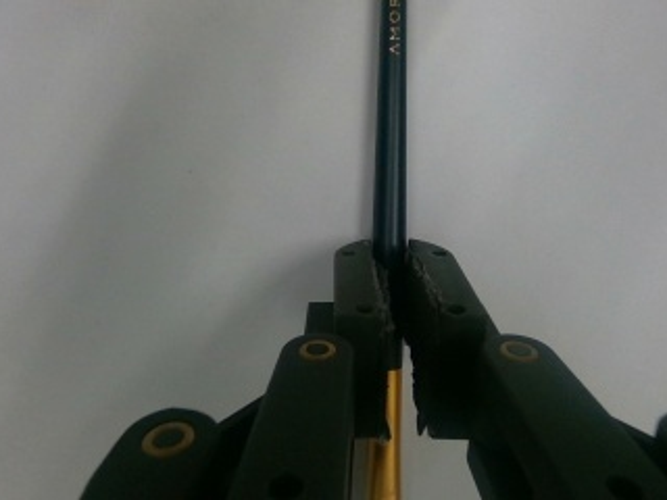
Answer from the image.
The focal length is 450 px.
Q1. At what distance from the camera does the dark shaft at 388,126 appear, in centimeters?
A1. 10.6 cm.

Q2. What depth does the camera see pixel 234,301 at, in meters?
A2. 0.112 m.

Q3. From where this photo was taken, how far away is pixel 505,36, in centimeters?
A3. 10.9 cm.

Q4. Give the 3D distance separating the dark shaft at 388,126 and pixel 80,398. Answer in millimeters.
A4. 99 mm.

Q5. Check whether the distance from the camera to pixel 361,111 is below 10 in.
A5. Yes.

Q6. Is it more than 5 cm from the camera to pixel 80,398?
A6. Yes.

